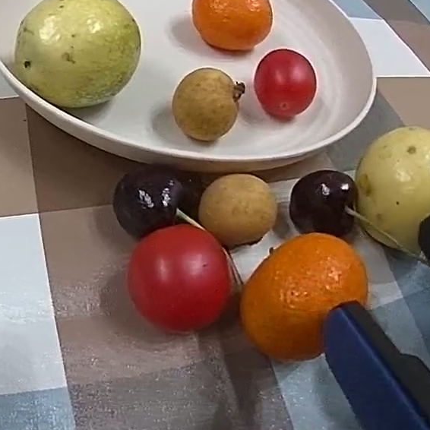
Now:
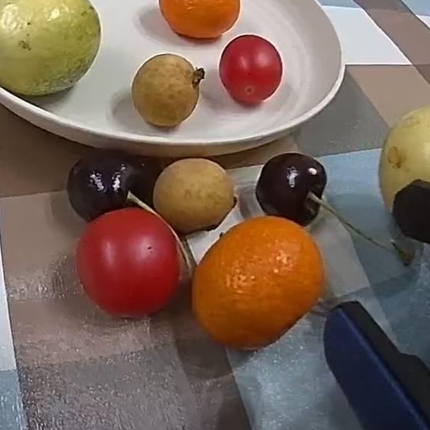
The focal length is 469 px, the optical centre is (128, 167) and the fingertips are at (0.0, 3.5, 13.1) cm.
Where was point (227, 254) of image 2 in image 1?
[280, 269]
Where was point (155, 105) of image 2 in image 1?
[197, 120]
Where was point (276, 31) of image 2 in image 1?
[307, 44]
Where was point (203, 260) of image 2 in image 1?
[254, 276]
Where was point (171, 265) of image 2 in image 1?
[222, 281]
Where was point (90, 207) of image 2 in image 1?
[139, 224]
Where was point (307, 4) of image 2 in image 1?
[335, 17]
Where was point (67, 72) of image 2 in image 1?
[109, 85]
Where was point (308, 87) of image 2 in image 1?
[340, 102]
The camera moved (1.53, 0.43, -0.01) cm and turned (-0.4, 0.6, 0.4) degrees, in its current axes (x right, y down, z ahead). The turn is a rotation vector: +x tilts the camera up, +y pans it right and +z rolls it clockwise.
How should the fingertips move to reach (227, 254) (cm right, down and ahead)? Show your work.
Match in image 1: (280, 269)
Lens distortion: too large to triangulate
Depth by eye ~ 13.2 cm
Right of the camera = (x - centre x) * depth / focal length = (227 - 128) * 13.2 / 469 = 2.8 cm
Down from the camera = (y - centre y) * depth / focal length = (254 - 167) * 13.2 / 469 = 2.4 cm
From the fingertips = (right, down, depth) - fingertips = (2.8, 2.4, 13.2) - (0.0, 3.5, 13.1) = (2.8, -1.1, 0.1) cm
Is that point where the fingertips would close? maybe
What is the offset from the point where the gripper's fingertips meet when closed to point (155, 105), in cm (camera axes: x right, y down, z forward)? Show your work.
Match in image 1: (197, 120)
Lens distortion: small
Without the rotation = (197, 120) rotated by (0.4, -0.6, -0.4) degrees = (192, 116)
Shift in x = 192 - 155 = 37 px
Pixels from centre = 192 - 128 = 64 px
Depth = (focal length * move right - pixels from centre * move ahead) / shift = (469 * 1.53 - 64 * (-0.01)) / 37 = (717.57 - (-0.64)) / 37 = 718.21 / 37 = 19.4 cm
Right of the camera = (x - centre x) * depth / focal length = (155 - 128) * 19.4 / 469 = 1.1 cm
Down from the camera = (y - centre y) * depth / focal length = (105 - 167) * 19.4 / 469 = -2.6 cm
From the fingertips = (right, down, depth) - fingertips = (1.1, -2.6, 19.4) - (0.0, 3.5, 13.1) = (1.1, -6.1, 6.3) cm
Is that point where the fingertips would close? no
